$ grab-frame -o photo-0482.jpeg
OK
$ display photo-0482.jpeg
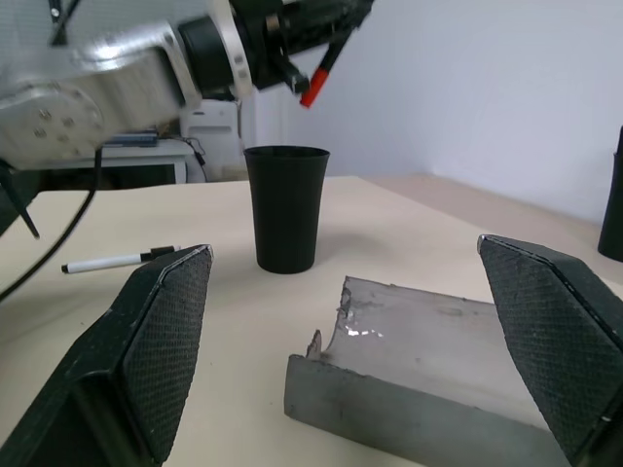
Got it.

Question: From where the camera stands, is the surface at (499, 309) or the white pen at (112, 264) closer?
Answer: The surface at (499, 309).

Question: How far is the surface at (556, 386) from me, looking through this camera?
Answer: 7.1 centimetres.

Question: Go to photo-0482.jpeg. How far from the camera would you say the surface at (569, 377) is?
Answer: 6.7 centimetres.

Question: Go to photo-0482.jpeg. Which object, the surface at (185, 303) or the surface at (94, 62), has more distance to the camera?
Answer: The surface at (94, 62).

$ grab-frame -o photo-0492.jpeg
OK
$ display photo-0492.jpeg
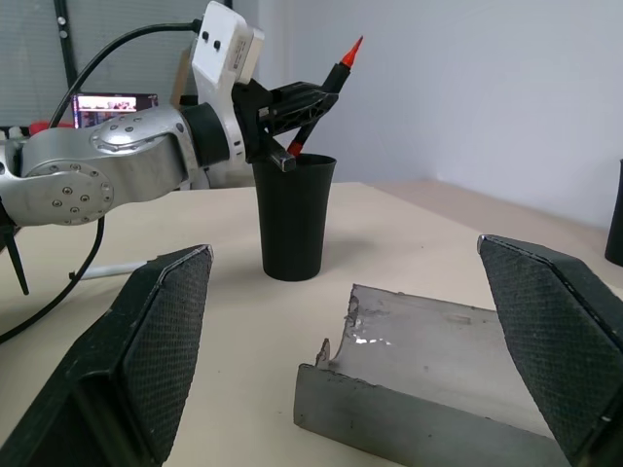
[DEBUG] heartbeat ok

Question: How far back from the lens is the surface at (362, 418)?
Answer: 19.1 centimetres.

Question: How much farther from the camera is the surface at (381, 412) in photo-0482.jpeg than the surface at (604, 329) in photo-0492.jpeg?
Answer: 12.5 centimetres.

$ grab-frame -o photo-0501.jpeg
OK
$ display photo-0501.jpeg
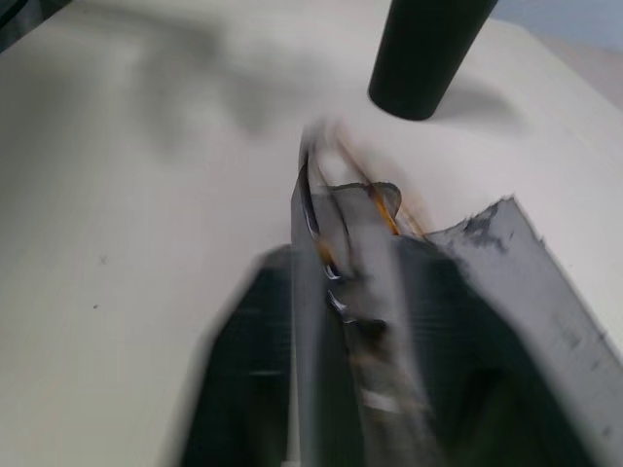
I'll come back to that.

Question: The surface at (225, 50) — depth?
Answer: 33.0 centimetres.

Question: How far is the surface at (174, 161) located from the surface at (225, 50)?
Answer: 16.4 centimetres.

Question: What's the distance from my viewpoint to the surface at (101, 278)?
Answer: 15.5 centimetres.

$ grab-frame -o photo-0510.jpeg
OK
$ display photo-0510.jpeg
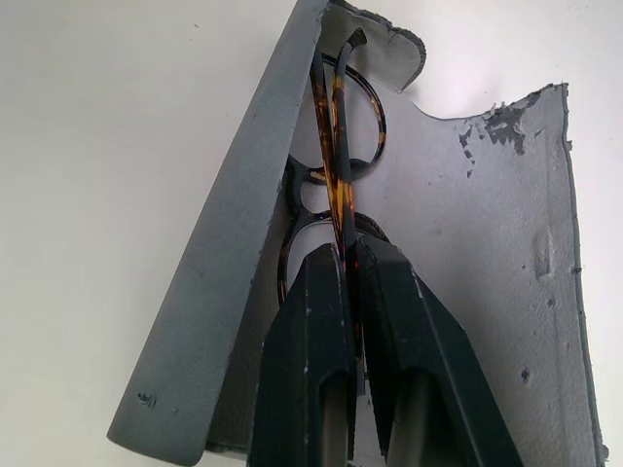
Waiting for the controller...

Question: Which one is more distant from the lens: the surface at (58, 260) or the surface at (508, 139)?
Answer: The surface at (508, 139).

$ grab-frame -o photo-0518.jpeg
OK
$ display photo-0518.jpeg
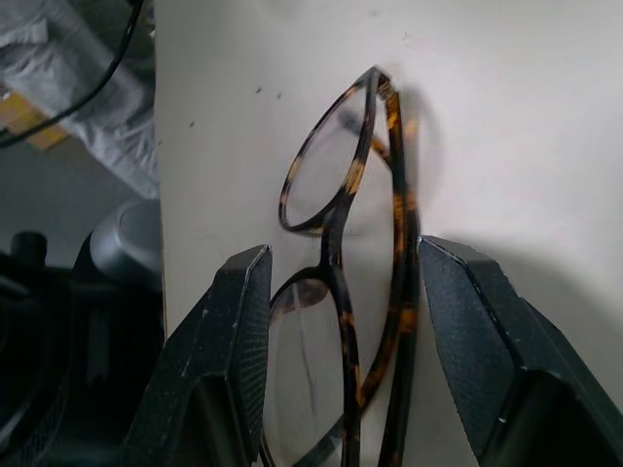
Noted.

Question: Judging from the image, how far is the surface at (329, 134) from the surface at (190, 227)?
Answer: 7.0 centimetres.

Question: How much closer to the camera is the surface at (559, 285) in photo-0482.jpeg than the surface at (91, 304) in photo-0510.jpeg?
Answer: 3.0 centimetres.

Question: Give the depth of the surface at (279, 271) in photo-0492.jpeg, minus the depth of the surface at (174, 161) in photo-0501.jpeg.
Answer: 15.9 centimetres.

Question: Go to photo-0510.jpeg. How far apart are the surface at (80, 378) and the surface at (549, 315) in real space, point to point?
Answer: 11.7 centimetres.

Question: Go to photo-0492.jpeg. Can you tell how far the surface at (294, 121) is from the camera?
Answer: 32.2 centimetres.

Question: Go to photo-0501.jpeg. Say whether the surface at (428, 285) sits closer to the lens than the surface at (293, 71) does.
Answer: Yes.

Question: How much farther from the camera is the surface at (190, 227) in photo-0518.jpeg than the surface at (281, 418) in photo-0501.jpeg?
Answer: 9.6 centimetres.

